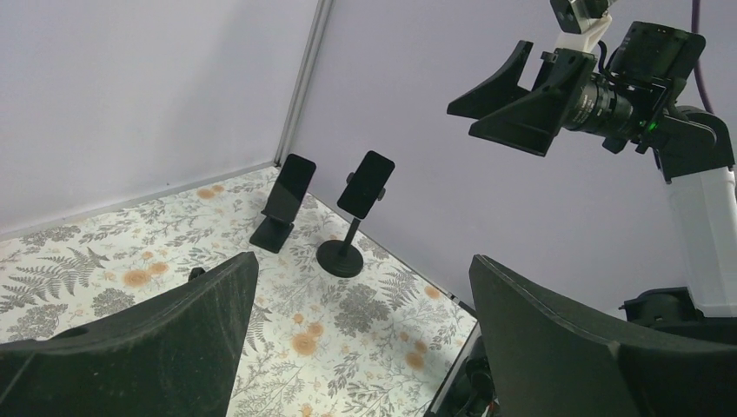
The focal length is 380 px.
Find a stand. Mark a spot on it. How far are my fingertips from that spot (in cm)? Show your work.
Where the fingertips would meet: at (364, 259), depth ≈ 14.9 cm
Stand: at (339, 255), depth ≈ 87.9 cm
Ahead = object depth - fingertip depth = 87.9 - 14.9 = 73.0 cm
Right of the fingertips ≈ -7.1 cm
Down from the fingertips ≈ 8.3 cm
Total distance = √(ahead² + right² + down²) = √(73.0² + (-7.1)² + 8.3²) = 73.8 cm
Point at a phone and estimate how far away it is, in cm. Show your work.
Position in the image: (369, 178)
Edge pixels: (350, 213), (382, 156)
Size in pixels = √((382 - 350)² + (213 - 156)²) = 65 px
Actual size ≈ 13.9 cm
Distance = focal length · actual size / size in pixels = 380 · 13.9 / 65 = 81.3 cm
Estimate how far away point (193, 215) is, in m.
0.824
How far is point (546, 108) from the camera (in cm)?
36.6
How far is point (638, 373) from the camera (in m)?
0.057
